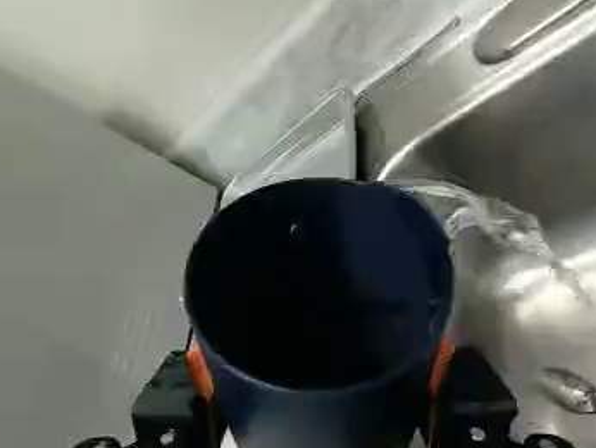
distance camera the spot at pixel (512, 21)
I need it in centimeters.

roughly 31.8 cm

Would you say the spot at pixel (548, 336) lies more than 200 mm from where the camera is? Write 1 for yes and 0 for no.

1

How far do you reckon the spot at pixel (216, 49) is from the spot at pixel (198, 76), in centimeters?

roughly 4.4 cm

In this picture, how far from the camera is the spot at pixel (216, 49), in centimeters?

roughly 47.8 cm

